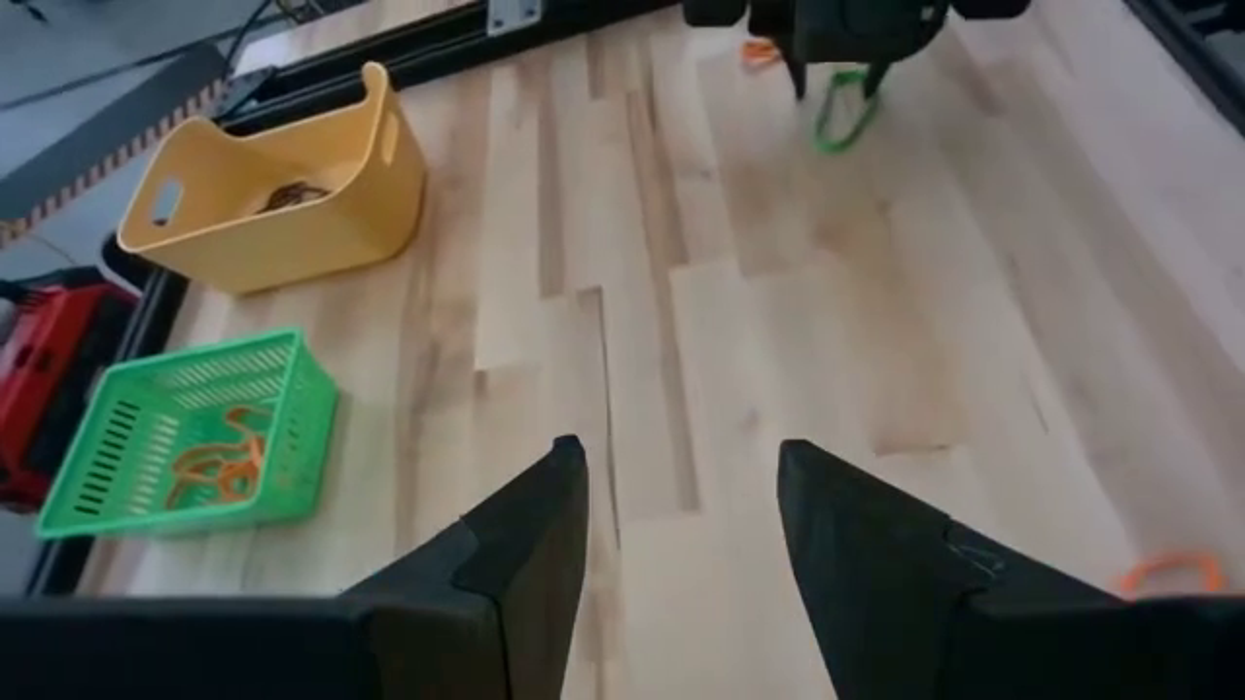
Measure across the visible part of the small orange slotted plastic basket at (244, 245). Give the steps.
Actual span ≈ 21.5 cm
Edges: (122, 242), (416, 148)
Span in the image = √((416 - 122)² + (242 - 148)²) = 309 px
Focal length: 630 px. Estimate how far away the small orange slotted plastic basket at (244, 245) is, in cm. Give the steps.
Depth = focal length · actual span / span in the image = 630 · 21.5 / 309 = 43.8 cm
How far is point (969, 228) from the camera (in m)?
0.353
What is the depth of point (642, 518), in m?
0.322
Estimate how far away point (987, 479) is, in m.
0.287
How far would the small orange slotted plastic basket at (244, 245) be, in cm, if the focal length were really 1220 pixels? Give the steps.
Depth = focal length · actual span / span in the image = 1220 · 21.5 / 309 = 84.9 cm
